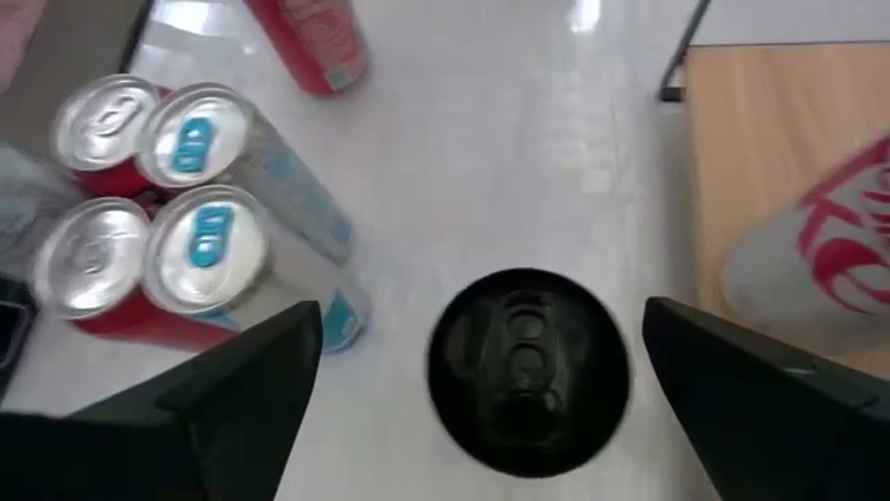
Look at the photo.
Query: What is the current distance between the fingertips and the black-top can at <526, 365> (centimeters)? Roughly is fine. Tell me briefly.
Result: It measures 2 centimeters.
